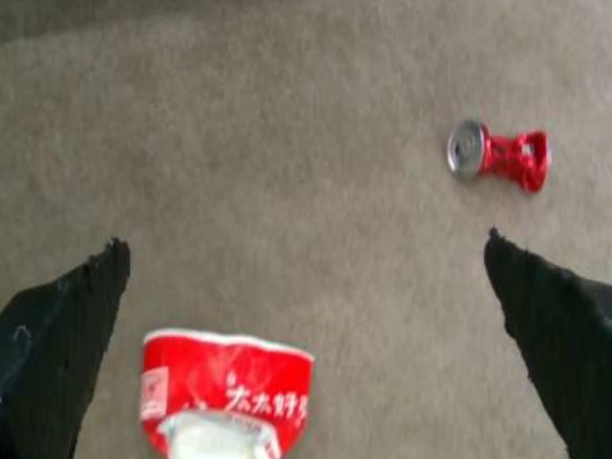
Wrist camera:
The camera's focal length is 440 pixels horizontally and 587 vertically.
Report the point-to-point distance between the spot at <195, 343> and the spot at <248, 210>. Report lengths in cm.
12.9 centimetres.
What's the distance from my viewpoint to the spot at <222, 227>? Report lengths in cm.
46.2 centimetres.
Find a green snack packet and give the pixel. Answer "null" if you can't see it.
null
